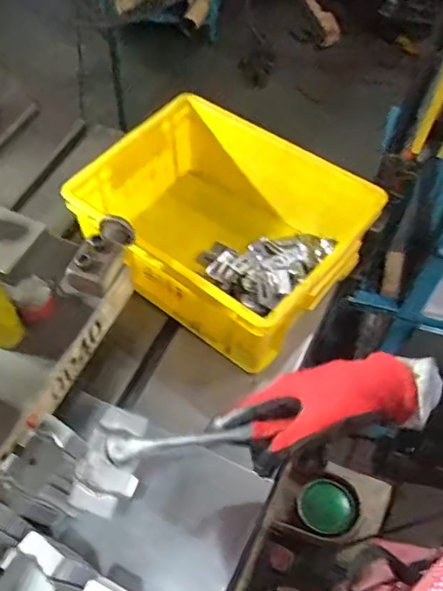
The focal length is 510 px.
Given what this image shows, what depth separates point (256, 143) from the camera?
758mm

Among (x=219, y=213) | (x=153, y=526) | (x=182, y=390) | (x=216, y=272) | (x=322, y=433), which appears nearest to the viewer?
(x=322, y=433)

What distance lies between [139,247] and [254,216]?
0.839 ft

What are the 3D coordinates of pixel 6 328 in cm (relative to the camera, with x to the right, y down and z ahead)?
(-21.8, 3.3, 50.1)

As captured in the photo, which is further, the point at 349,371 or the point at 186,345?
the point at 186,345

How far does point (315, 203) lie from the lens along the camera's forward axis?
0.760m

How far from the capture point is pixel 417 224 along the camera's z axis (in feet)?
3.949

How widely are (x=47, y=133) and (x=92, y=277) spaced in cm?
51.1

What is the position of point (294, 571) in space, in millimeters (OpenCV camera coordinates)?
(94, 355, 634)

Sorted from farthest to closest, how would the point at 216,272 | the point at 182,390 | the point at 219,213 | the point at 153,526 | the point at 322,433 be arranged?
the point at 219,213
the point at 216,272
the point at 182,390
the point at 153,526
the point at 322,433

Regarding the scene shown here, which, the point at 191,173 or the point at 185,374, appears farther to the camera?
the point at 191,173

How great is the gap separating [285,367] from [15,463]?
0.402 m

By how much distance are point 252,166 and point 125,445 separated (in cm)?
50.0

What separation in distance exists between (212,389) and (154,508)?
0.166m

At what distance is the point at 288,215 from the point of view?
2.636 ft

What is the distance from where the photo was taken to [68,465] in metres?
0.455

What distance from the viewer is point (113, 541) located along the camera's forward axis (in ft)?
1.725

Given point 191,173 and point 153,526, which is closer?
point 153,526

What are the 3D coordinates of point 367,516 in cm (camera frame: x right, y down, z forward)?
(19.4, 29.5, 67.2)

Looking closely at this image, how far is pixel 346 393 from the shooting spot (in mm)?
412

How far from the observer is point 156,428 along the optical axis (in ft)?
2.005

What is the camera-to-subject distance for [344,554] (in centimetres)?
64.4

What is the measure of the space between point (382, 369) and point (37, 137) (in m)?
0.758
